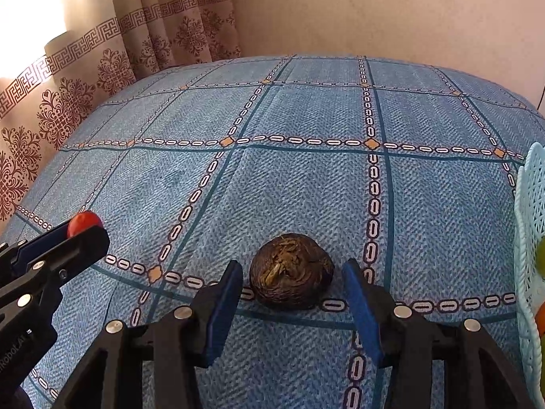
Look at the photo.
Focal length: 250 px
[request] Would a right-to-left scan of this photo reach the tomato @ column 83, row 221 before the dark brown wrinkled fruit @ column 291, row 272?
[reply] no
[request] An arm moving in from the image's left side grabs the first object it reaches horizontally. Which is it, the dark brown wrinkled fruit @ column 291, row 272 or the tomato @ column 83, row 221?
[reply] the tomato
